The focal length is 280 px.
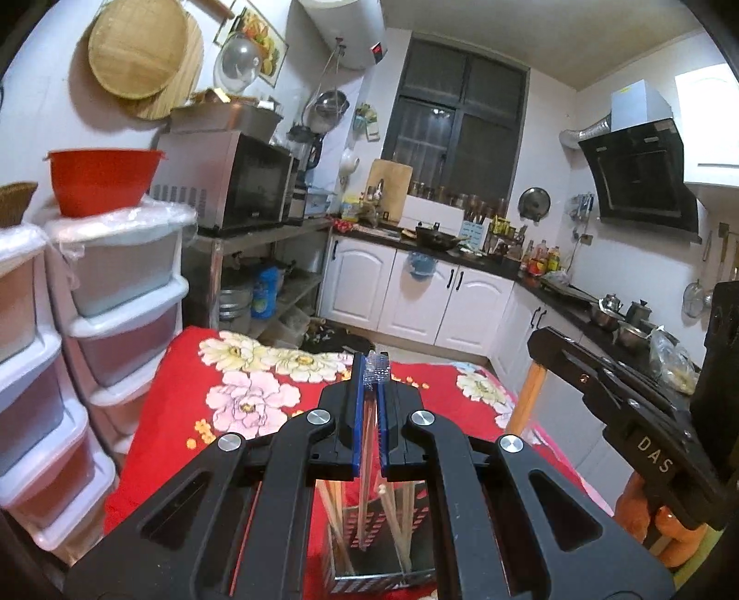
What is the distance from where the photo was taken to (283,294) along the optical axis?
4.455 feet

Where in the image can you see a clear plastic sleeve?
(375,369)

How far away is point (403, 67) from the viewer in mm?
1857

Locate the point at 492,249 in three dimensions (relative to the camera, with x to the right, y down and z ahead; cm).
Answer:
(98.2, -36.5, 210.5)

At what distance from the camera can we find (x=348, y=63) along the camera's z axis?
1.507 meters

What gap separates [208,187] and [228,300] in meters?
0.330

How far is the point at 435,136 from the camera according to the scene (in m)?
2.158

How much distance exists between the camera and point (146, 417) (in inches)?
13.04

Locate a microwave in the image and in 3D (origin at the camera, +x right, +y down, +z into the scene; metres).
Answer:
[230, 180], at (-0.345, -0.285, 0.611)

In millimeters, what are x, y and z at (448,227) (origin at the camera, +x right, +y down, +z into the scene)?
(640, -537, 2182)

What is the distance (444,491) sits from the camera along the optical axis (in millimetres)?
51

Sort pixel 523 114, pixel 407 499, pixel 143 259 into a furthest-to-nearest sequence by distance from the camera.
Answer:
pixel 523 114 → pixel 143 259 → pixel 407 499

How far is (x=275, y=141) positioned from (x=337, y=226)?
0.659 m

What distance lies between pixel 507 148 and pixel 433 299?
1538 millimetres

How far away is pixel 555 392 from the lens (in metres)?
1.023

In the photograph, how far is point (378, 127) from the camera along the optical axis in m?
2.011

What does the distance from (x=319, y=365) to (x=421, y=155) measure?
2.187 meters

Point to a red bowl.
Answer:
[99,183]

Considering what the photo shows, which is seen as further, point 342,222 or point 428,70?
point 428,70

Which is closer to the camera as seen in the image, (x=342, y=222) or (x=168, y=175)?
(x=168, y=175)

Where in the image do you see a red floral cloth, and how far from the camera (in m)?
(194,396), 0.399 m

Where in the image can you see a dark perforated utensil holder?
(355,579)
